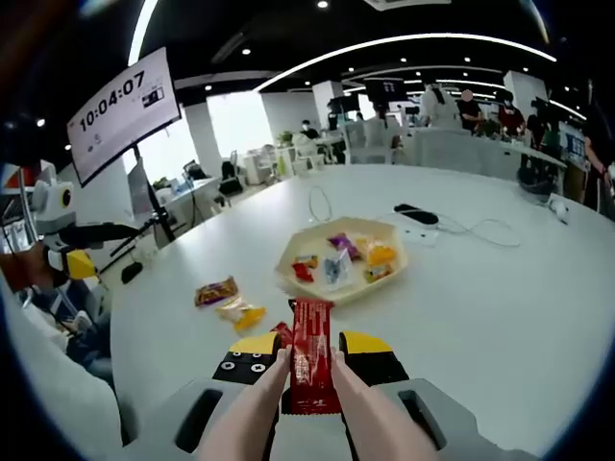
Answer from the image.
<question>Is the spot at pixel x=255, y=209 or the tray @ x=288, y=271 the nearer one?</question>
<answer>The tray @ x=288, y=271</answer>
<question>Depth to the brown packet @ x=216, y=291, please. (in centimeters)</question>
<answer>31.5 centimeters</answer>
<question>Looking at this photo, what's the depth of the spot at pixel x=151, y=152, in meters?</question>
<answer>3.144 meters</answer>
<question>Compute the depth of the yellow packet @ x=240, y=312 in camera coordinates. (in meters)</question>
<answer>0.262 meters</answer>
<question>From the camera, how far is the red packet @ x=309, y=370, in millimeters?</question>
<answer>101 millimeters</answer>
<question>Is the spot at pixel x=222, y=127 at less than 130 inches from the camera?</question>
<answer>No</answer>
